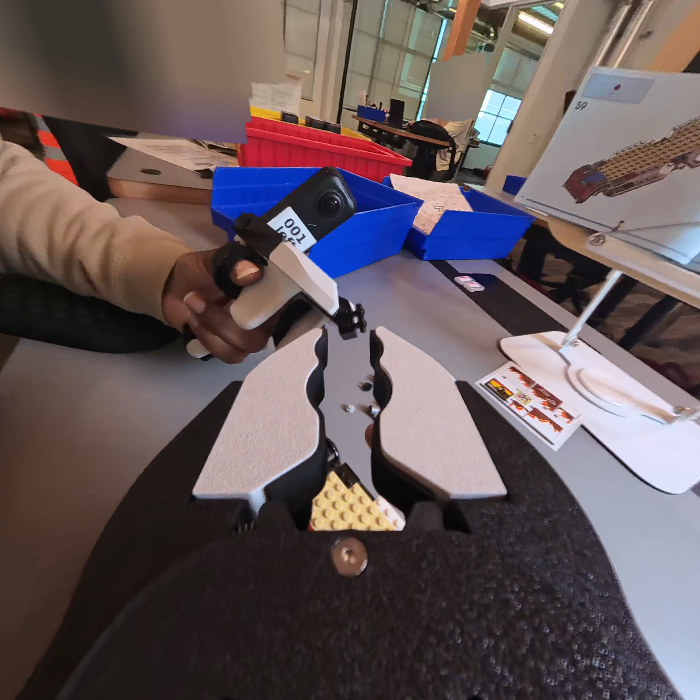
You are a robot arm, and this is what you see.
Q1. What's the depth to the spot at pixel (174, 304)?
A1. 9.4 inches.

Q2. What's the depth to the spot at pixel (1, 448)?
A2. 7.5 inches.

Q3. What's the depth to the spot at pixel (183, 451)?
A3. 2.8 inches.

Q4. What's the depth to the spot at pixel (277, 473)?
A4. 2.6 inches.

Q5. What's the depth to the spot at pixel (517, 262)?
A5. 97.8 inches.

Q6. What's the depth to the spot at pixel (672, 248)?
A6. 9.9 inches.

